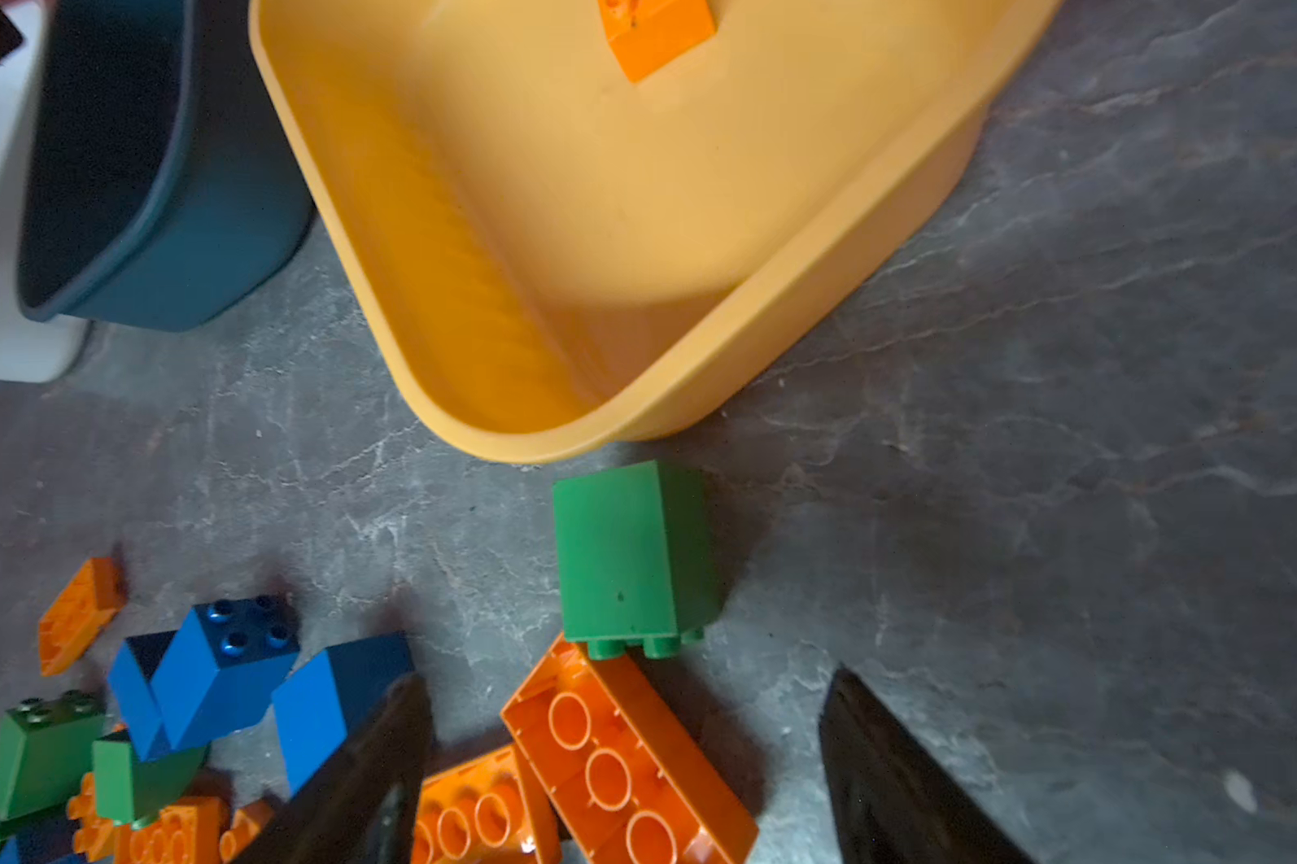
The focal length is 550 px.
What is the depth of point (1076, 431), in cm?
12.2
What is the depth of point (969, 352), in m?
0.134
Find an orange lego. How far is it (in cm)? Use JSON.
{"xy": [662, 828], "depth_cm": 13.1}
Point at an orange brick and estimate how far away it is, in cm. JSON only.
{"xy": [87, 604], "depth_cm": 30.1}
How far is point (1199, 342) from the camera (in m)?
0.115
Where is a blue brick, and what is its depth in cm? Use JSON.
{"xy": [233, 648], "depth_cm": 21.0}
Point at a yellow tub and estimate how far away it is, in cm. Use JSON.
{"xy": [597, 238], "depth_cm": 18.8}
